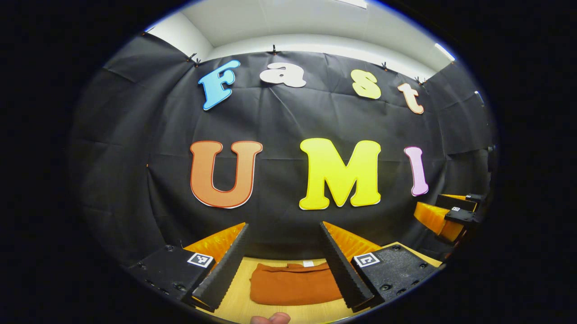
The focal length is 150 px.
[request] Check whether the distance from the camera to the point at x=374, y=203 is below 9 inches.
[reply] no
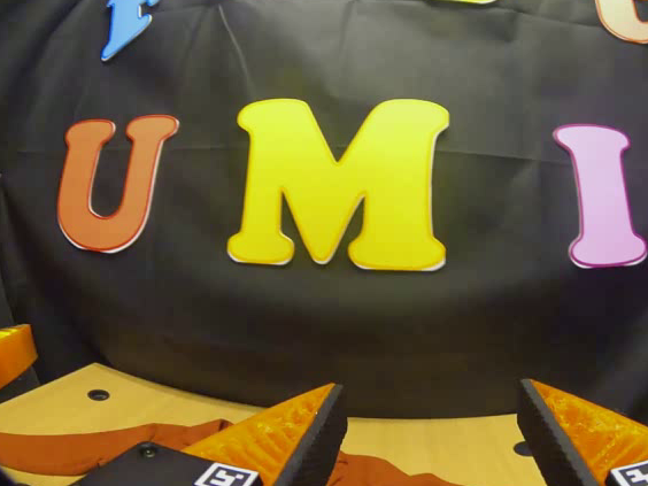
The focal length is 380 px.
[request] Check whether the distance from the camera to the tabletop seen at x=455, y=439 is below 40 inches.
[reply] yes
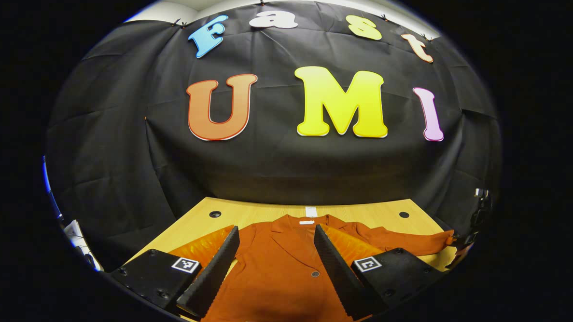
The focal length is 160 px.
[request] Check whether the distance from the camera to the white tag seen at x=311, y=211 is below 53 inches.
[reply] yes
